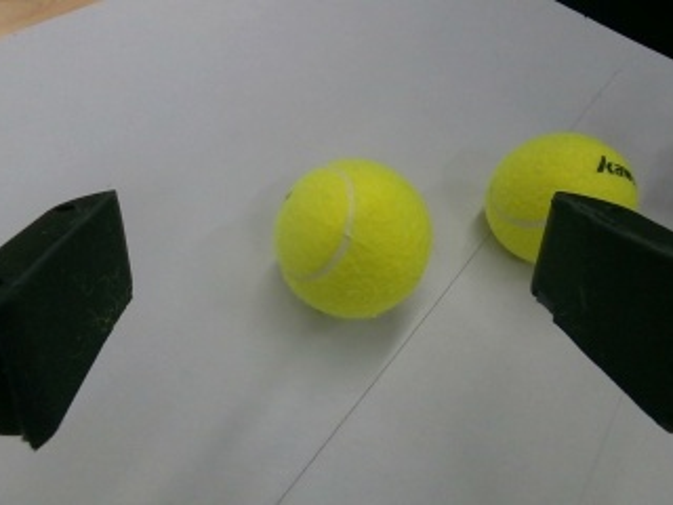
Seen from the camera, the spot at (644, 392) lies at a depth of 7.6cm.
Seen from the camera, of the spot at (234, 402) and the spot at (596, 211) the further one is the spot at (234, 402).
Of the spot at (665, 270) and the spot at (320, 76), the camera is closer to the spot at (665, 270).
